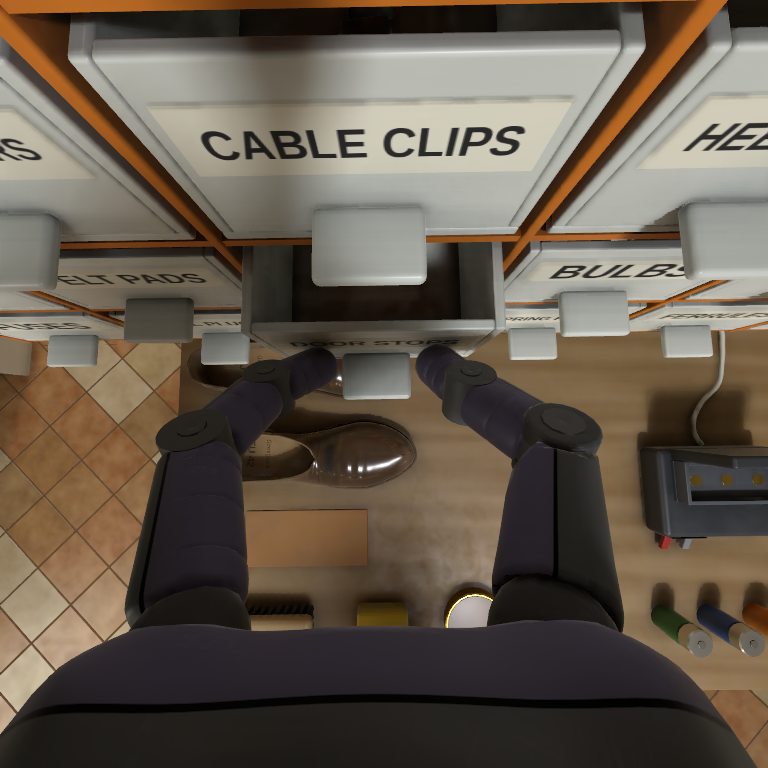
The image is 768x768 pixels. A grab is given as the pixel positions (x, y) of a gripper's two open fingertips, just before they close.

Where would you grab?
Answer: [[669, 646], [689, 611]]

